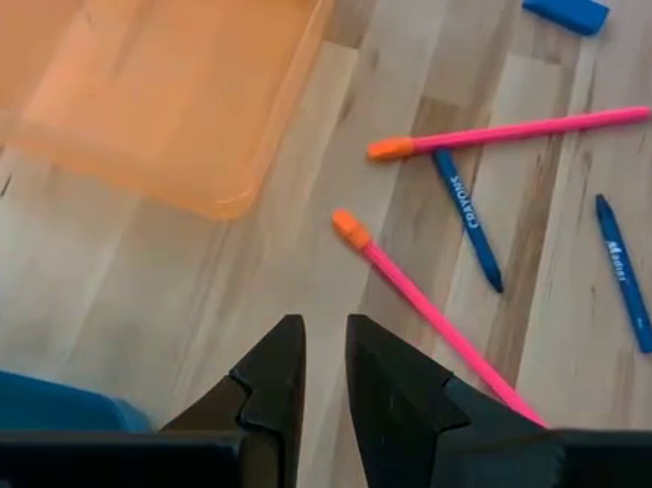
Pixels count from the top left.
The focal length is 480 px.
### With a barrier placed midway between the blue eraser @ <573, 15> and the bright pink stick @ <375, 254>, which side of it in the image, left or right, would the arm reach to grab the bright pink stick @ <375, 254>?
left

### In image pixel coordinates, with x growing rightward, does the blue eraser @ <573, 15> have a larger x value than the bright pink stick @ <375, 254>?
yes

